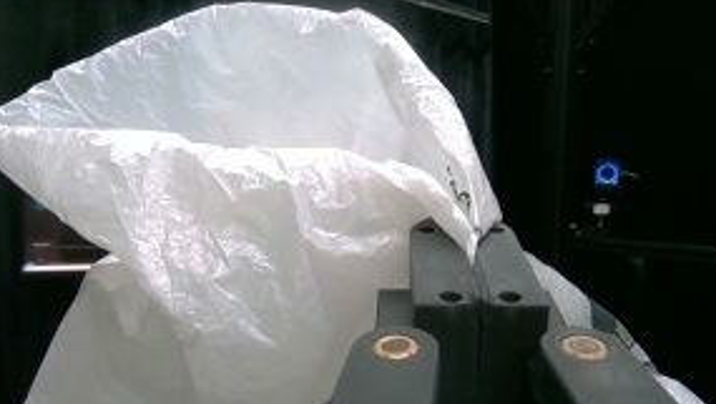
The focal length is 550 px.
> Which is more close to camera, point (664,126) or point (395,319)?
(a) point (395,319)
(b) point (664,126)
(a)
> I'd like the distance from the camera to point (277,314).
(a) 0.35 m
(b) 0.13 m
(c) 0.21 m
(b)
> What's the depth to point (584,397)?
(a) 0.11 m
(b) 0.03 m
(c) 0.06 m
(d) 0.20 m
(c)
